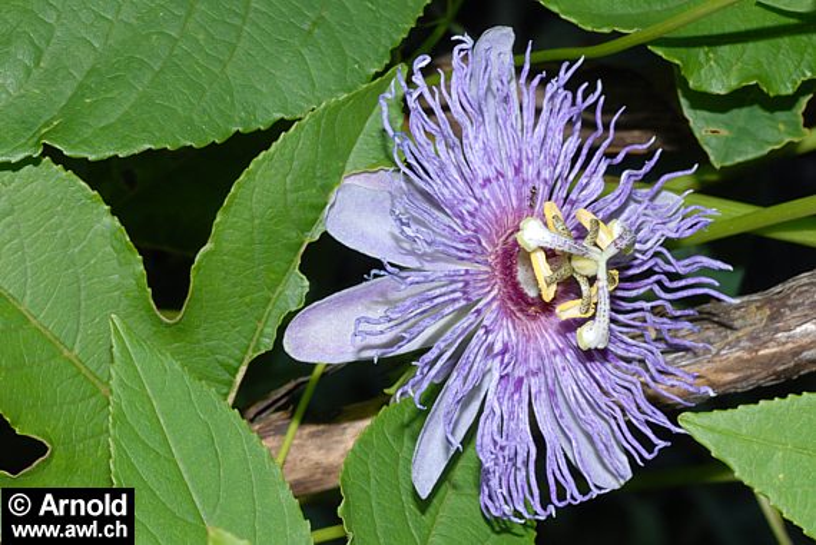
1. depth of the pale lavender sepal located at column 342, row 316
(Unit: cm) Return JSON.
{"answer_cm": 27}
2. For my lab report, what is the width of the pale lavender sepal located at column 342, row 316 (cm)? Return JSON.
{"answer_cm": 1}
